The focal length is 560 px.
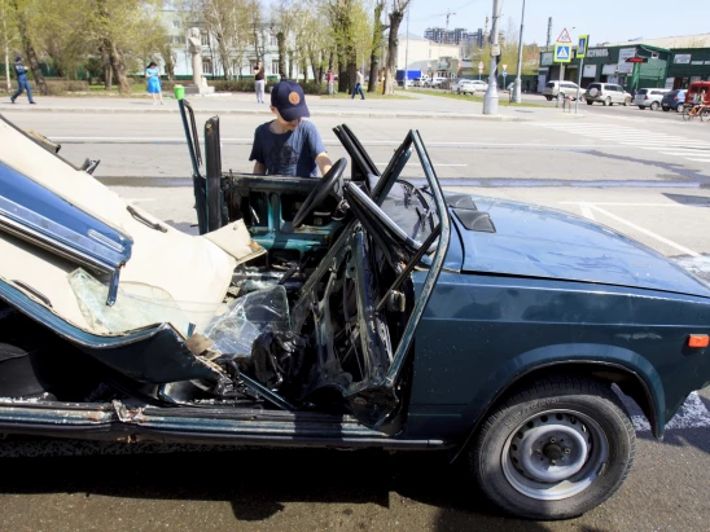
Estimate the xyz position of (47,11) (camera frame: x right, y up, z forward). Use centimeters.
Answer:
(-1599, 1326, 2931)

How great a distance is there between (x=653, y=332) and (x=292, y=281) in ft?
7.48

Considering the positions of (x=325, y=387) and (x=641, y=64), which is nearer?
(x=325, y=387)

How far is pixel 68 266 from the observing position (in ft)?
8.48

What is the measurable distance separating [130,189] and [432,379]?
24.7 ft

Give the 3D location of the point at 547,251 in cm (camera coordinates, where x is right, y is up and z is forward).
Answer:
(87, 6, 254)

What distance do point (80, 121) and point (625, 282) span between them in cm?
1847

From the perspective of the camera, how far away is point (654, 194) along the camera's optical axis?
1000 centimetres

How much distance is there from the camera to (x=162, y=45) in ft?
159

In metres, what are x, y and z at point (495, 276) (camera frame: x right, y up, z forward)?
(0.56, -0.04, 2.24)

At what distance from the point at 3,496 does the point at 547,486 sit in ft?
8.09

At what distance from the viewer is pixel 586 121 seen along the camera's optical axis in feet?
82.6

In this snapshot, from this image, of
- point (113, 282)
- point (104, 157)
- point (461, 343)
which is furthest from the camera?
point (104, 157)

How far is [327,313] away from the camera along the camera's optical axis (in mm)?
2837

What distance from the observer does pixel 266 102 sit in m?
27.5

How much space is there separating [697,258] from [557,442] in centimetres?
504

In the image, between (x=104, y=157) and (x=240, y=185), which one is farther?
(x=104, y=157)

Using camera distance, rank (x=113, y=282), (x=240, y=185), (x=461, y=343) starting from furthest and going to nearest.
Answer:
(x=240, y=185), (x=113, y=282), (x=461, y=343)

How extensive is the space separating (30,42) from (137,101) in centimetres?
788

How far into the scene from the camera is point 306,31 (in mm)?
46290

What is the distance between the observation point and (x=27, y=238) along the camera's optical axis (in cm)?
244

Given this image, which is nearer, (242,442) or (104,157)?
(242,442)

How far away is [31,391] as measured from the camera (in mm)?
2441
